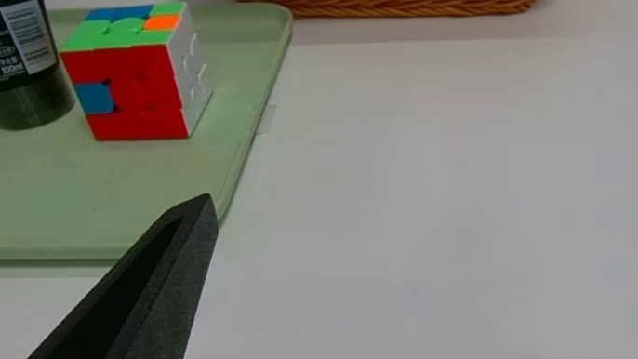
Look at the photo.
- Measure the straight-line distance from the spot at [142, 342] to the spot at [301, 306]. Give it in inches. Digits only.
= 6.3
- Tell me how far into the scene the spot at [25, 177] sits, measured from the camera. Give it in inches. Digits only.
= 13.3
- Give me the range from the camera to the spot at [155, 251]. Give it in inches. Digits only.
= 4.1
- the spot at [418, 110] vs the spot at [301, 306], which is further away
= spot at [418, 110]
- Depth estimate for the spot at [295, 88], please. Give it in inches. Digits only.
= 15.4
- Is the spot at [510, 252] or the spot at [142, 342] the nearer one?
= spot at [142, 342]
